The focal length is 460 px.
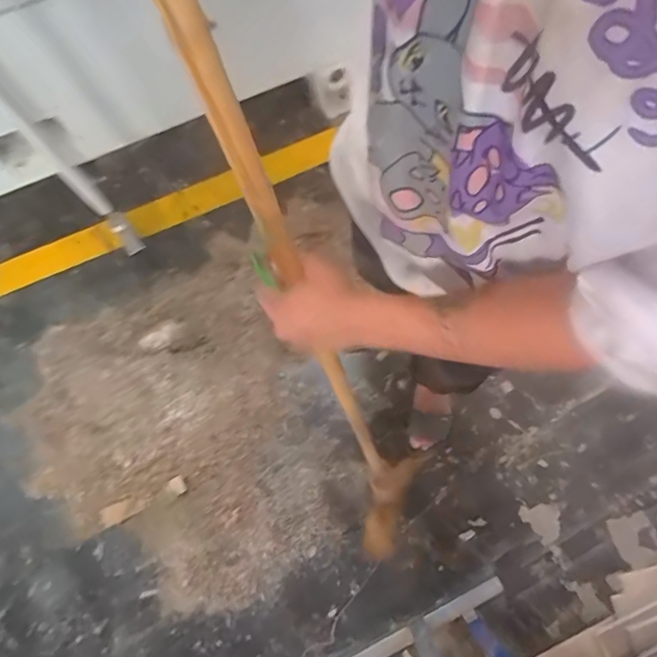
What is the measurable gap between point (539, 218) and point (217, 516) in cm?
121.2

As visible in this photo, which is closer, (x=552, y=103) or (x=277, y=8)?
(x=552, y=103)

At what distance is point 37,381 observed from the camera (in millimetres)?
1473

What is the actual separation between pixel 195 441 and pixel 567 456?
107.4 cm

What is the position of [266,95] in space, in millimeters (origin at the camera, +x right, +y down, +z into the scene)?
(-195, -741, 1513)

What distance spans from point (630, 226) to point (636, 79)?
0.246ft

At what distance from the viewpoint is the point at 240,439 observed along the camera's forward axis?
1.342m

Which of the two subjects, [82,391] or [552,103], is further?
[82,391]

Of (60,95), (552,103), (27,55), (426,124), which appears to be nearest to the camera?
(552,103)

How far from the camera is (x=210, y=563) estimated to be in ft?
4.132

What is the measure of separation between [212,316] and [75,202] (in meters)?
0.666

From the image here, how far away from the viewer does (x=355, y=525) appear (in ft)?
4.195

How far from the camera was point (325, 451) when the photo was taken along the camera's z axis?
1333 mm

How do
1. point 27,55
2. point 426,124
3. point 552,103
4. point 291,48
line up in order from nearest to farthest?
1. point 552,103
2. point 426,124
3. point 27,55
4. point 291,48

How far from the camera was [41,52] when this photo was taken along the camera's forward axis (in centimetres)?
116.1

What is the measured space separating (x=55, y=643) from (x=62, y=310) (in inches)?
35.84

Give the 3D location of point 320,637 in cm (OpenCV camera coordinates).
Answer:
(-2.1, 81.5, 121.1)

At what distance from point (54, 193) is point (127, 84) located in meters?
0.471

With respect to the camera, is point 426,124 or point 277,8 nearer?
point 426,124

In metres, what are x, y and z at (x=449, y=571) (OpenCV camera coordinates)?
(0.331, 0.666, 1.242)

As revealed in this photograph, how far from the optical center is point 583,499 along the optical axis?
49.69 inches

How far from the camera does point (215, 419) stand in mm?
1346

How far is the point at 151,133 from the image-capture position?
4.999 feet
